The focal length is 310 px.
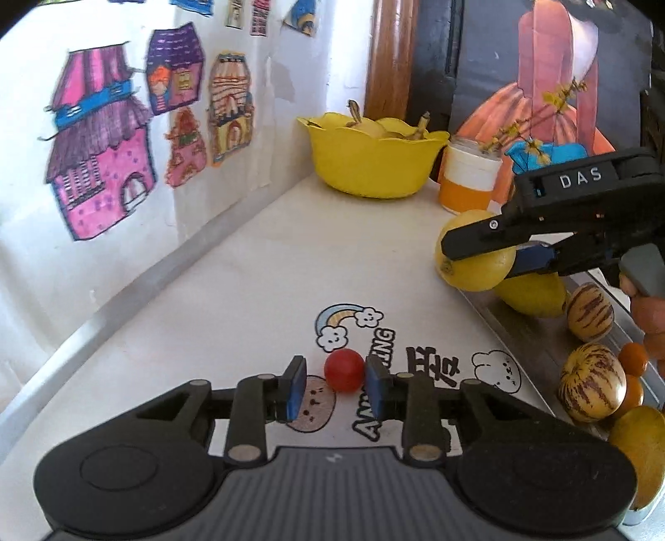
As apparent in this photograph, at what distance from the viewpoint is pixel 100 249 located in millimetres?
139

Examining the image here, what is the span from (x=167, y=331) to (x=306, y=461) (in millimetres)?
159

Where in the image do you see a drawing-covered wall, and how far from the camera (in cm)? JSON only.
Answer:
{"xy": [103, 137], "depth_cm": 11.9}

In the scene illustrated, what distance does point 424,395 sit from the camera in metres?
0.09

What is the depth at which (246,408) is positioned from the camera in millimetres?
78

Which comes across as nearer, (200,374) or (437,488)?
(437,488)

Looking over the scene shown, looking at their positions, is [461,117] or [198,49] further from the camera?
[461,117]

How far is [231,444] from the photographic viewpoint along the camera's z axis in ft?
0.20

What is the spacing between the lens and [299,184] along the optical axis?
42.5cm

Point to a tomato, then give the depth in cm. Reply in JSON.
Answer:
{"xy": [344, 369], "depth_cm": 15.5}

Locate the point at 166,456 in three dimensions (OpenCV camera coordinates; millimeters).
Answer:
(-36, 36, 52)

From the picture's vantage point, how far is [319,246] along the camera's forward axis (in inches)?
11.55

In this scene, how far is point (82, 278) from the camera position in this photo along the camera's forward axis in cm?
12.7

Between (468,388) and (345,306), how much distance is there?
5.71 inches

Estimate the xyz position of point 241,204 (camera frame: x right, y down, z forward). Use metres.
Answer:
(-0.097, -0.087, 0.303)

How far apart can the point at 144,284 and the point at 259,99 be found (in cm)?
21.9

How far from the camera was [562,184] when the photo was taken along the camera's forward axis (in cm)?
9.7

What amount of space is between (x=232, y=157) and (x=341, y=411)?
23.2 centimetres
